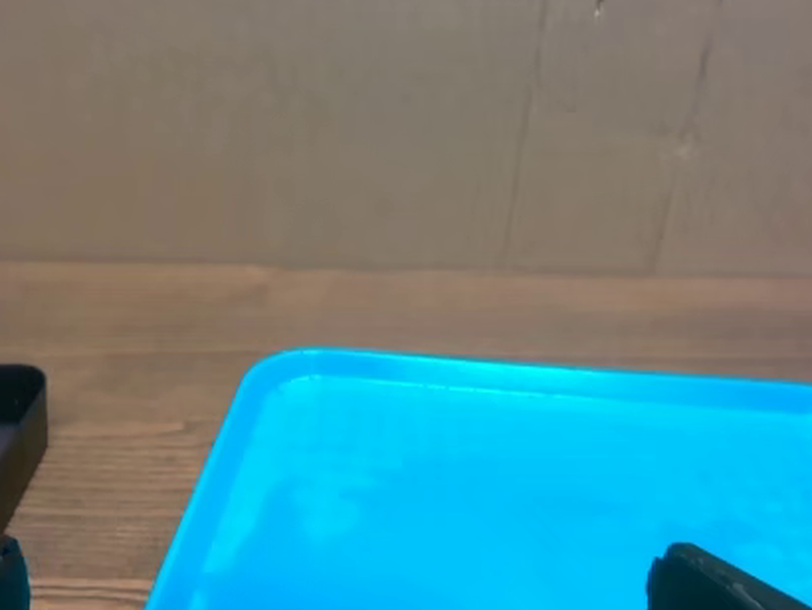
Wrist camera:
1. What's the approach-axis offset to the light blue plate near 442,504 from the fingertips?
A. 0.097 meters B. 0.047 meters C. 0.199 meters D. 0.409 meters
C
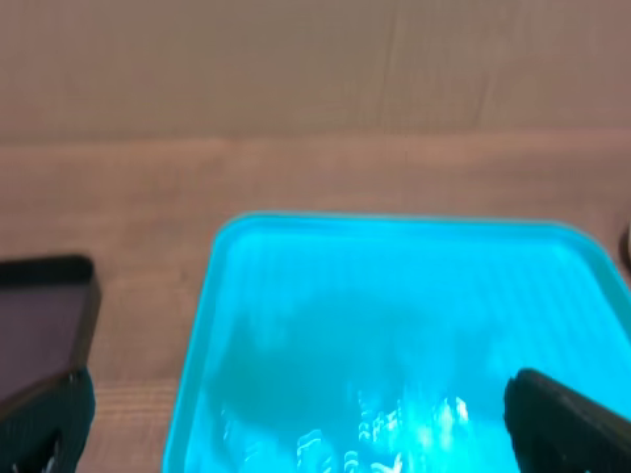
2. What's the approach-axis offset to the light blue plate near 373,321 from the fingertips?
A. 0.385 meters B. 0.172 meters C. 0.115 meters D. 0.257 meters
D
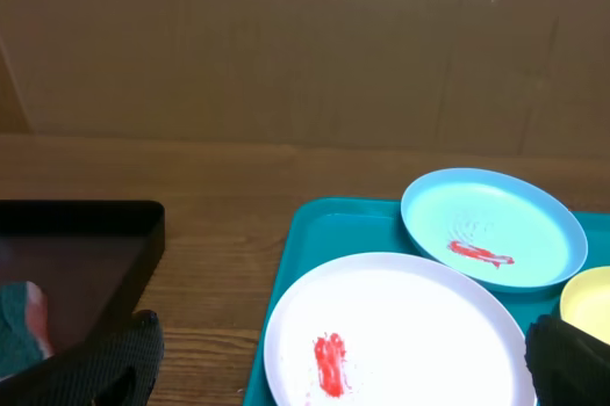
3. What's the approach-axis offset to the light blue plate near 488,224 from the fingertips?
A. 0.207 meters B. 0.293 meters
B
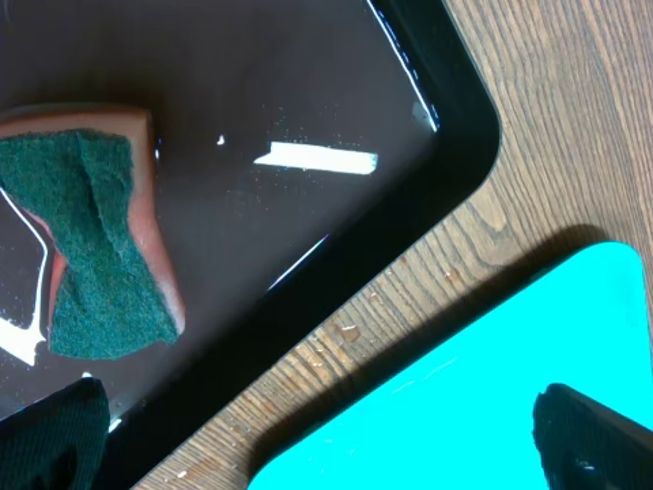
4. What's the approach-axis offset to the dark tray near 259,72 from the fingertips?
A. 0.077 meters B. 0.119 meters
B
